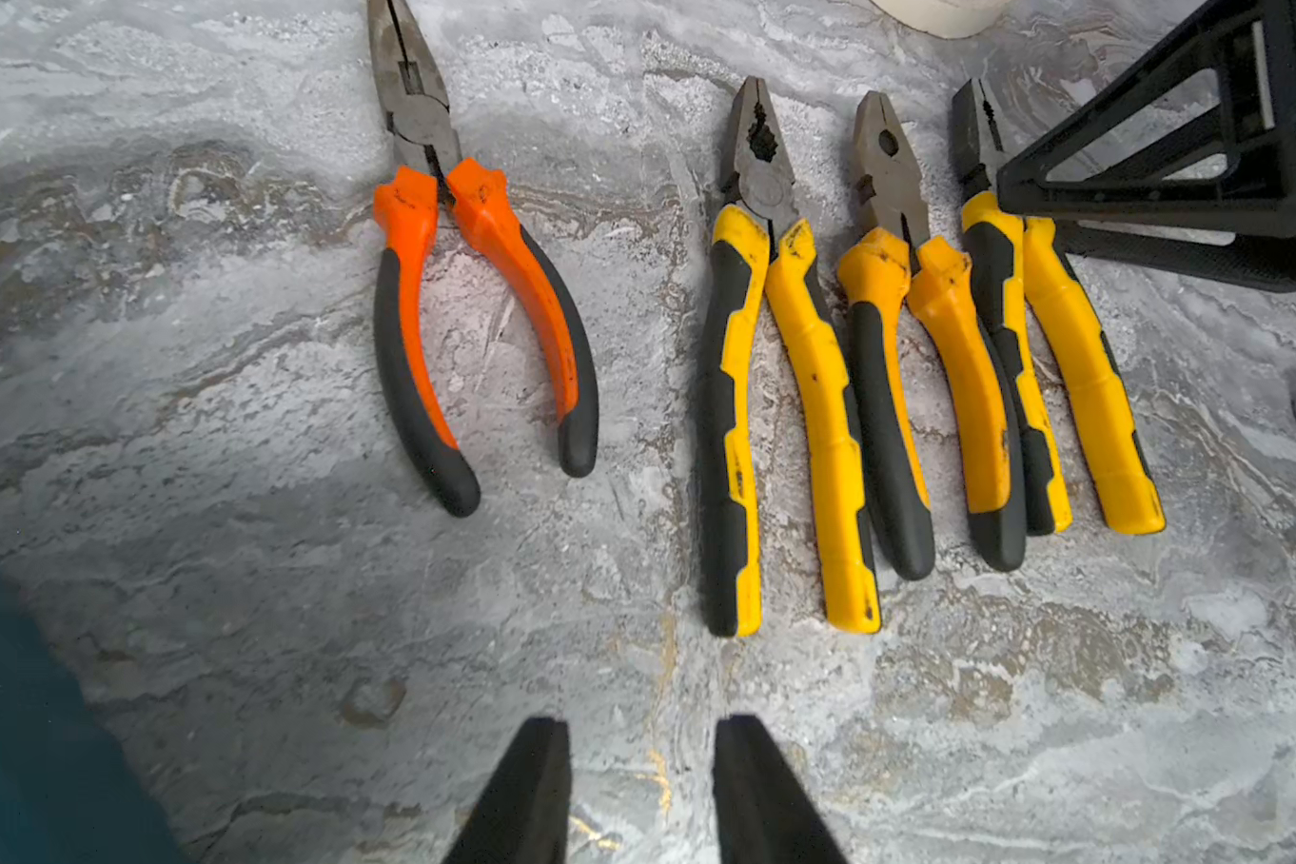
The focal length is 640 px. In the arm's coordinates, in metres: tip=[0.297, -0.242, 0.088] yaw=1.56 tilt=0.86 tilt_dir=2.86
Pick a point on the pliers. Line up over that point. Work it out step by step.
Pliers: at (438, 177)
Where the gripper would land: (557, 711)
Offset right in the picture ≈ -0.043 m
Offset up in the picture ≈ 0.135 m
Picture right, in the arm's axes = (cos(yaw), sin(yaw)) = (cos(1.56), sin(1.56)) = (0.011, 1.000)
Picture up, in the arm's axes = (-sin(yaw), cos(yaw)) = (-1.000, 0.011)
Move = offset right · picture right + offset up · picture up = -0.043 · (0.011, 1.000) + 0.135 · (-1.000, 0.011) = (-0.135, -0.042) m
Goal = tip + move = (0.297, -0.242) + (-0.135, -0.042) = (0.162, -0.284) m
Length of the move = √((-0.135)² + (-0.042)²) = 0.141 m
Lined up to begin with (within 0.02 m)? 0.141 ≥ 0.02, so no
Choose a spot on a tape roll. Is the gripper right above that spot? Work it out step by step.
Tape roll: at (938, 10)
Where the gripper would land: (557, 711)
Offset right in the picture ≈ 0.150 m
Offset up in the picture ≈ 0.254 m
Picture right, in the arm's axes = (cos(yaw), sin(yaw)) = (cos(1.56), sin(1.56)) = (0.011, 1.000)
Picture up, in the arm's axes = (-sin(yaw), cos(yaw)) = (-1.000, 0.011)
Move = offset right · picture right + offset up · picture up = 0.150 · (0.011, 1.000) + 0.254 · (-1.000, 0.011) = (-0.252, 0.153) m
Goal = tip + move = (0.297, -0.242) + (-0.252, 0.153) = (0.045, -0.089) m
Length of the move = √((-0.252)² + 0.153²) = 0.295 m
Lined up (within 0.02 m)? 0.295 ≥ 0.02, so no
